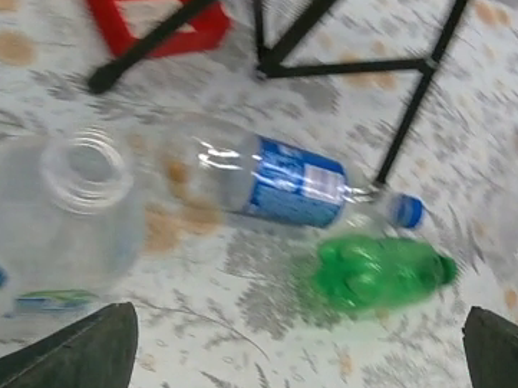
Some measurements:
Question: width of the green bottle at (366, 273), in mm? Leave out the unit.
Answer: 57

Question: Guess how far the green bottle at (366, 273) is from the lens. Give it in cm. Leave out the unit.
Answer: 41.8

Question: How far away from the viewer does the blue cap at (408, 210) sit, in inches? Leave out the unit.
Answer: 19.4

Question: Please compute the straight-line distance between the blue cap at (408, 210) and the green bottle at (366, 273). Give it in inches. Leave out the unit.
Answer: 4.0

